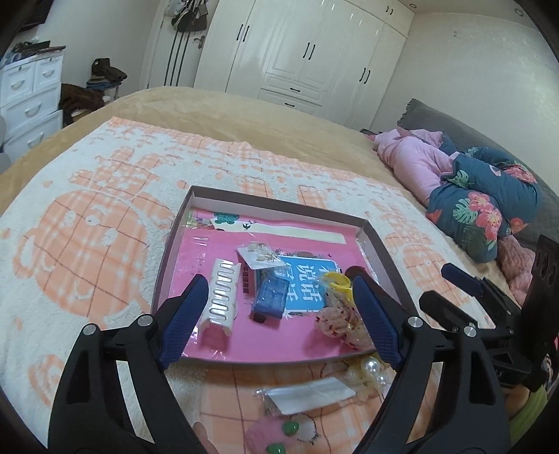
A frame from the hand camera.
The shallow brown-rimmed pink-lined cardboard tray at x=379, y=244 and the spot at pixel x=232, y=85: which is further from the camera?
the spot at pixel x=232, y=85
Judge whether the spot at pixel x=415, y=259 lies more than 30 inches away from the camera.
nope
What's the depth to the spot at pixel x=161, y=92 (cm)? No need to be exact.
93 centimeters
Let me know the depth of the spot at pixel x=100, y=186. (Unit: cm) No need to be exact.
26 centimeters
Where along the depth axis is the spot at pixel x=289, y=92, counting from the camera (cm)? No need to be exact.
224 centimeters
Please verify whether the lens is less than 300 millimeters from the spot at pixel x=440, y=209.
nope
